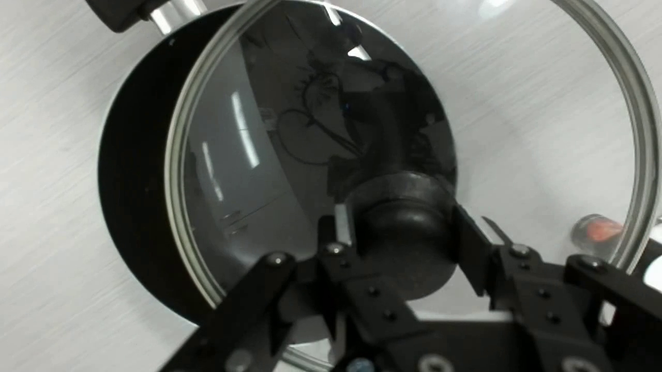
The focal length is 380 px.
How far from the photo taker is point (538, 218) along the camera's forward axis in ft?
1.272

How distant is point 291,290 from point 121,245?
0.212 m

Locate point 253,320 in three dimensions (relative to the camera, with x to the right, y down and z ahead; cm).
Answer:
(-1.9, 3.2, 9.2)

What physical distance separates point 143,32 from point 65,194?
168mm

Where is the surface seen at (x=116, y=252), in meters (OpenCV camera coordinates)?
(-0.214, 0.064, 0.375)

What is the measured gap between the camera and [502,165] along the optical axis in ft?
1.216

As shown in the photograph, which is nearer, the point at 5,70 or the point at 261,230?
the point at 261,230

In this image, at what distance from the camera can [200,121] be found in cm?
20.8

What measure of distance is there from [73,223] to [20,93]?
0.124 meters

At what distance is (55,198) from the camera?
35.7 centimetres

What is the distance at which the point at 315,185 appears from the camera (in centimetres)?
22.0

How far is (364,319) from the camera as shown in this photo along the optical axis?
89mm

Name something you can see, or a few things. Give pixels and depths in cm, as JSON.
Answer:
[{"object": "lid", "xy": [178, 155], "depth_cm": 20.9}]

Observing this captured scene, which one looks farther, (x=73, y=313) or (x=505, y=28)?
(x=73, y=313)

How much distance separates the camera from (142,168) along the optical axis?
26.5 cm

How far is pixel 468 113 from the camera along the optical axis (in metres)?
0.355

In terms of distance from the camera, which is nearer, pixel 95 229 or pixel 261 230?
pixel 261 230

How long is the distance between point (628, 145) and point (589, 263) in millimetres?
333
